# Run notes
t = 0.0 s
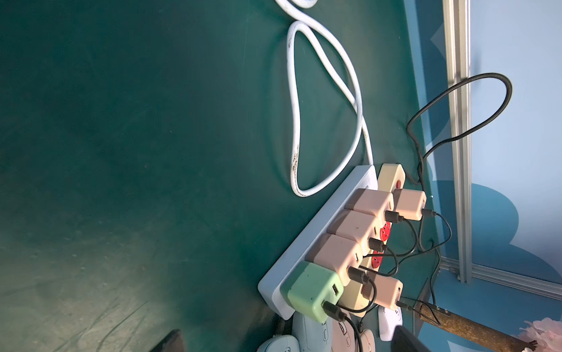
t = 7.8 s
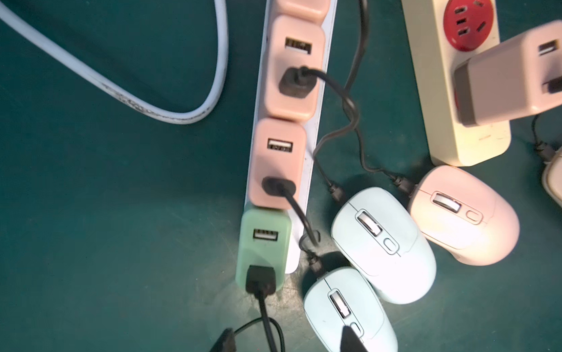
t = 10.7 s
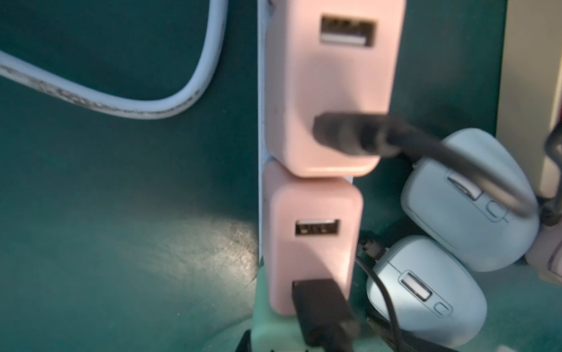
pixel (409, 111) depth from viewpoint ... 13cm
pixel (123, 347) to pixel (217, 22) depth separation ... 4cm
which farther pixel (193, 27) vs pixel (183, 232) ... pixel (183, 232)
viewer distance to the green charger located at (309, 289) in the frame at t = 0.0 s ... 19cm
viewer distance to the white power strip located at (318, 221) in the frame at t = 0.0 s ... 26cm
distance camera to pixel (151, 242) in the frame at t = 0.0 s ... 16cm
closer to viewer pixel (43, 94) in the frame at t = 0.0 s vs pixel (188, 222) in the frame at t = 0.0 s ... pixel (43, 94) in the frame at t = 0.0 s
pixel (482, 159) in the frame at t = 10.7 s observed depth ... 12cm
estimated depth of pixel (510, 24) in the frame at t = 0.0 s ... 38cm
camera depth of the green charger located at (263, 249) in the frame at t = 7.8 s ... 11cm
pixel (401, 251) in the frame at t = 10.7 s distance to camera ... 13cm
